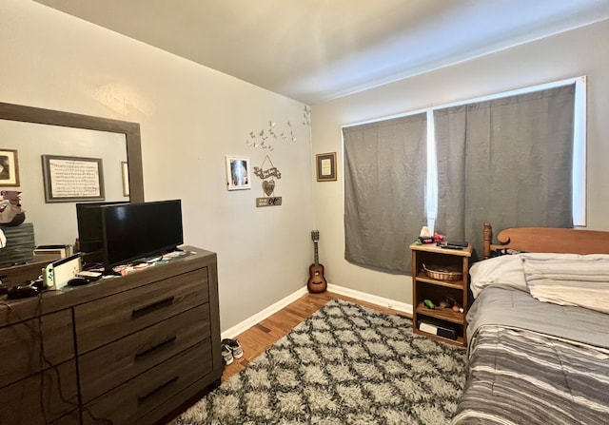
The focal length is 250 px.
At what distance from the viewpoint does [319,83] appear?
8.38ft

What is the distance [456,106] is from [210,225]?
2.38 meters

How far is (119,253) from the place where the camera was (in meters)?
1.38

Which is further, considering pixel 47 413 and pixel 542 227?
pixel 542 227

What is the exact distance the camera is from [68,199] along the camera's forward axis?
4.74ft

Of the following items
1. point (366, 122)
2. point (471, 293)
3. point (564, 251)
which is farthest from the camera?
point (366, 122)

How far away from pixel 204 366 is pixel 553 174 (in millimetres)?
2796

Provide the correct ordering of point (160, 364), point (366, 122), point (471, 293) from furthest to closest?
point (366, 122), point (471, 293), point (160, 364)

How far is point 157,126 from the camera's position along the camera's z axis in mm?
1844

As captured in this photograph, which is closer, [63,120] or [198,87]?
[63,120]

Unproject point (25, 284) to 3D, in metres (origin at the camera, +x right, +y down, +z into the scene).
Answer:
(-1.32, 0.34, 1.20)

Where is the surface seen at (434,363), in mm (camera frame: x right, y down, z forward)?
(949, 1105, 1857)

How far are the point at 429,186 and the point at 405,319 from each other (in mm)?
1318

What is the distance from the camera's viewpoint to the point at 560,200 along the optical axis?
1853mm

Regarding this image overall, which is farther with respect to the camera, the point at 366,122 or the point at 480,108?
the point at 366,122

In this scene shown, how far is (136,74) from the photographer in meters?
1.74

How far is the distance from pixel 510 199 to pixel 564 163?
39 cm

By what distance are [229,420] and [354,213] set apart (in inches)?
84.4

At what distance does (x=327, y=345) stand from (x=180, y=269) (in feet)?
4.45

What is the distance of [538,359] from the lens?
3.46ft

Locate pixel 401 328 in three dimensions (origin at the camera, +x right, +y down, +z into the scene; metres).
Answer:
(0.89, 1.07, 2.33)

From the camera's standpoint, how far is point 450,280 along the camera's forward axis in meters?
2.15

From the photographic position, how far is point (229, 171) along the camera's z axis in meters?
2.31
